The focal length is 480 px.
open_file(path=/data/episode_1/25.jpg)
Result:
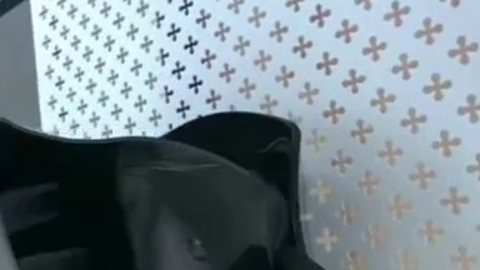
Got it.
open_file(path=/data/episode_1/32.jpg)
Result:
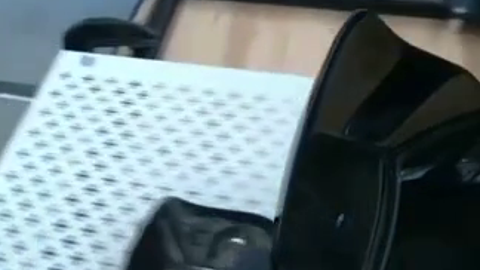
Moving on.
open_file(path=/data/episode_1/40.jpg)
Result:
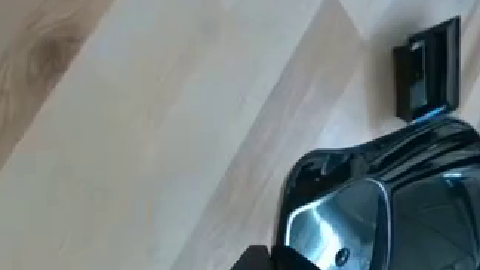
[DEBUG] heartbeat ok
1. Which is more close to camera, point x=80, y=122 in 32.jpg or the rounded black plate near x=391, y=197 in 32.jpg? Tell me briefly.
The rounded black plate near x=391, y=197 in 32.jpg is closer.
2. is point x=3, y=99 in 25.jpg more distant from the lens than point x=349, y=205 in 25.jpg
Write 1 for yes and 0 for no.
1
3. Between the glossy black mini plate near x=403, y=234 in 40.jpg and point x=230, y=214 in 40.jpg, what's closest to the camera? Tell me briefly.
It's the glossy black mini plate near x=403, y=234 in 40.jpg.
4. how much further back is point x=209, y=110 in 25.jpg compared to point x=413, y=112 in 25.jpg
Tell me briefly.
by 0.046 m
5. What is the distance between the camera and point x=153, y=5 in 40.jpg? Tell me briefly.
Roughly 0.191 m.
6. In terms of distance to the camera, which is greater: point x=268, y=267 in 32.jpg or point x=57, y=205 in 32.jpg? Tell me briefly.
Point x=57, y=205 in 32.jpg sits farther back.
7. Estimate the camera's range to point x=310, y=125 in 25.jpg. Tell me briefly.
Its depth is about 0.159 m.
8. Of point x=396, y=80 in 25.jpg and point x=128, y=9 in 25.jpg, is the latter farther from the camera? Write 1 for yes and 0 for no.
1
